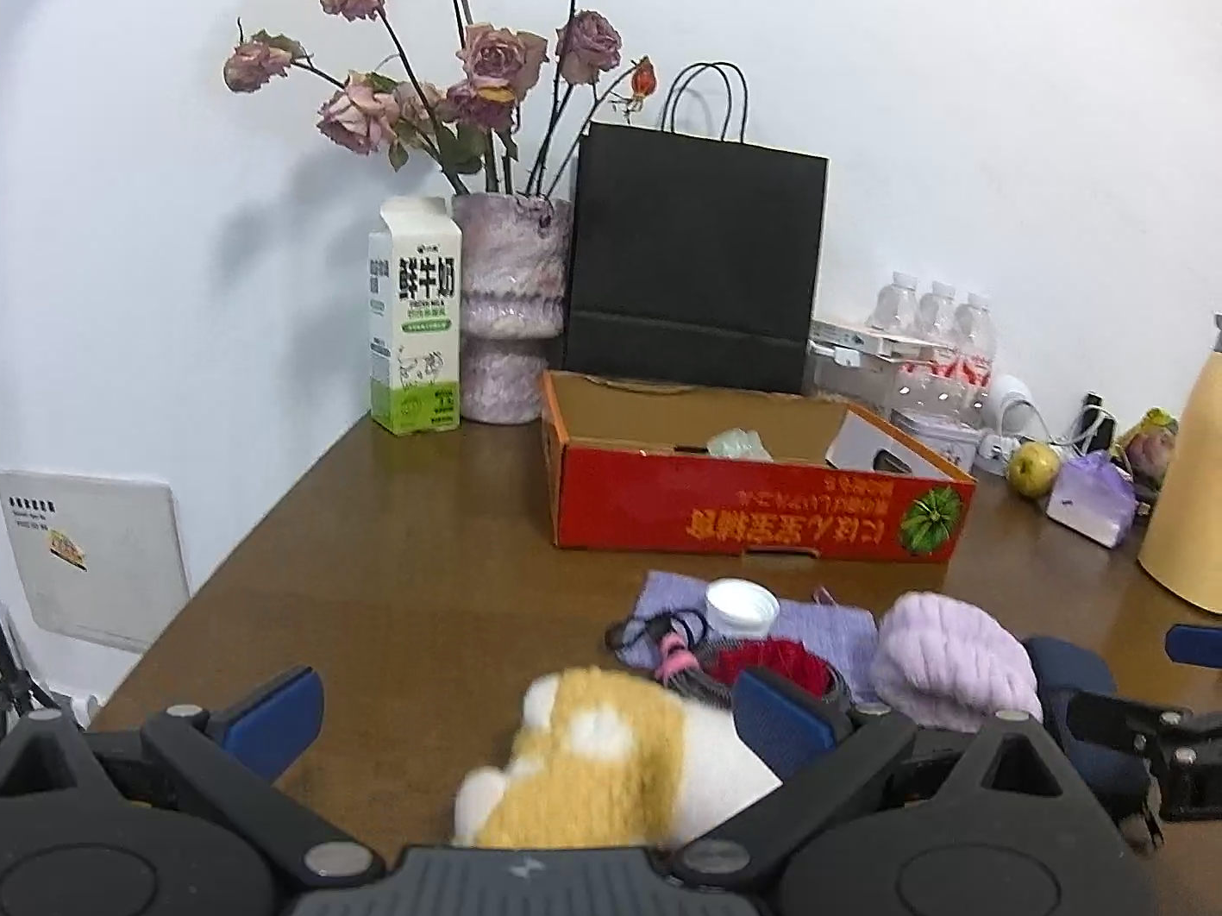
So how far away from us is the orange-edged cardboard box in this picture in centimetres? Roughly is fine.
41
Quick check: width of the milk carton in centimetres? Roughly is fine.
9
How far from the milk carton at (414, 254) is the orange-edged cardboard box at (850, 488) in centimetres? Roughly is fine.
43
